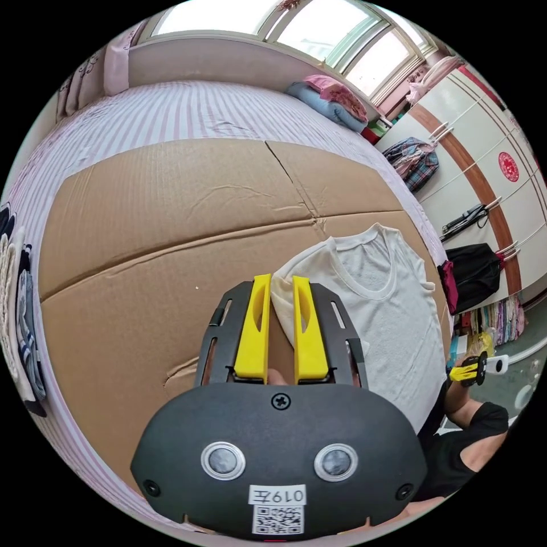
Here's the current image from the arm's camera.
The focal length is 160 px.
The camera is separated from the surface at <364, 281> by 31.6 centimeters.
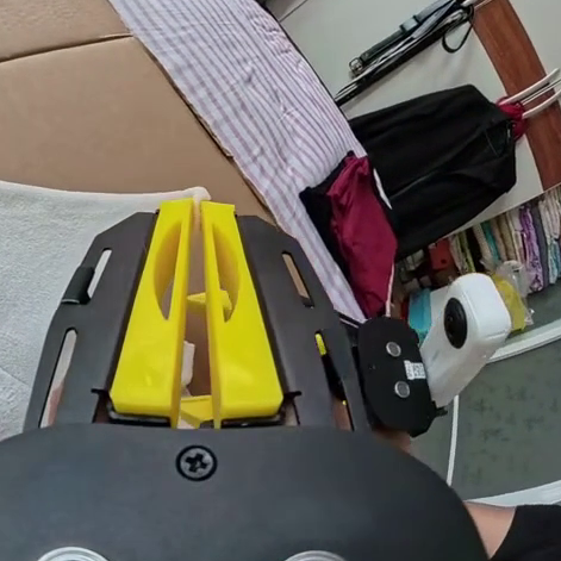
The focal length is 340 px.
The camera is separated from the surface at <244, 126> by 63.2 centimeters.
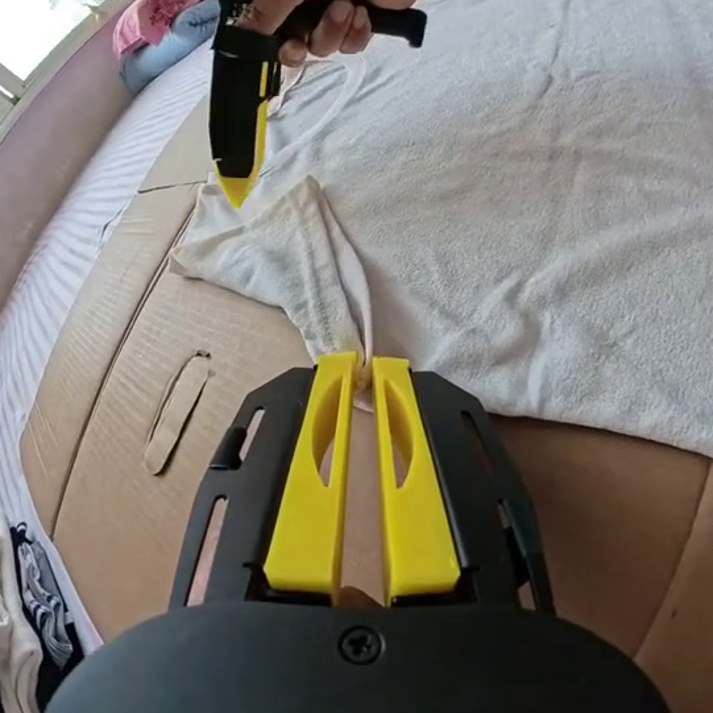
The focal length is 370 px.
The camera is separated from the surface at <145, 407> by 37.0 centimeters.
